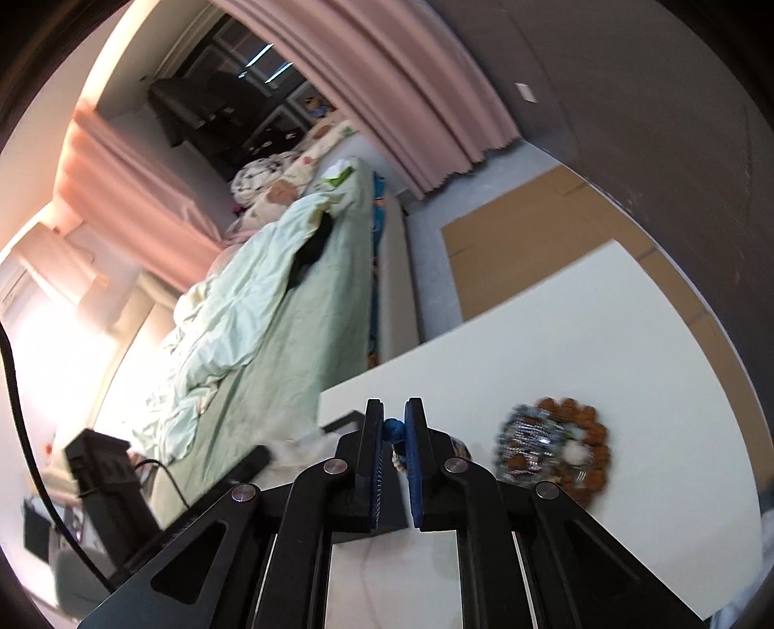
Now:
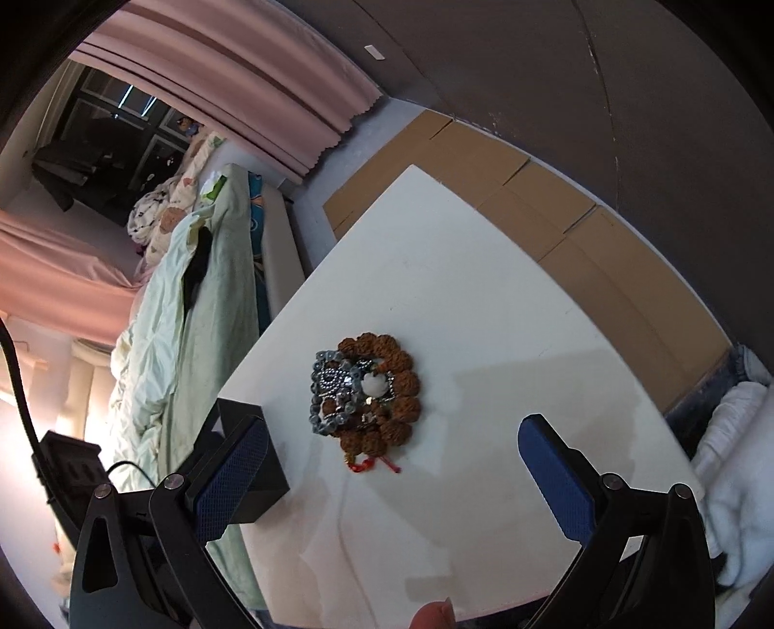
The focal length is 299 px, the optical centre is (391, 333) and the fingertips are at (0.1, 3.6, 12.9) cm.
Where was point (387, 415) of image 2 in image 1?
[574, 483]
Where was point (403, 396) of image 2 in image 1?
[597, 469]
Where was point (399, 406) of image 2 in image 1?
[594, 478]
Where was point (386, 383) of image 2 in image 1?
[585, 454]
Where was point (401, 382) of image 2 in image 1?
[599, 456]
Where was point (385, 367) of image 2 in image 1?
[589, 439]
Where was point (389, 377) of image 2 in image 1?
[591, 450]
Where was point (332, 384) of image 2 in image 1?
[527, 441]
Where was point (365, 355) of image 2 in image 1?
[567, 421]
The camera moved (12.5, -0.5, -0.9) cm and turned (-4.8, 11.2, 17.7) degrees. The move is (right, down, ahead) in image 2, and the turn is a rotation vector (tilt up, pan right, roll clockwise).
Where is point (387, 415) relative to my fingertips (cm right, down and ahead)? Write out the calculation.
In image 1: (574, 483)
Lens distortion: too large to triangulate
Depth by eye ≈ 20.8 cm
Right of the camera ≈ -0.2 cm
Down from the camera ≈ 5.9 cm
Offset = (right, down, depth) - fingertips = (-0.2, 5.9, 20.8) - (0.1, 3.6, 12.9) = (-0.3, 2.3, 7.9) cm
Between the fingers? no
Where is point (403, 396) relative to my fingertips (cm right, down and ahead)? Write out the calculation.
In image 1: (597, 469)
Lens distortion: too large to triangulate
Depth by eye ≈ 19.9 cm
Right of the camera = (x - centre x) * depth / focal length = (403 - 391) * 19.9 / 299 = 0.8 cm
Down from the camera = (y - centre y) * depth / focal length = (396 - 333) * 19.9 / 299 = 4.2 cm
Offset = (right, down, depth) - fingertips = (0.8, 4.2, 19.9) - (0.1, 3.6, 12.9) = (0.7, 0.6, 7.0) cm
Between the fingers? no
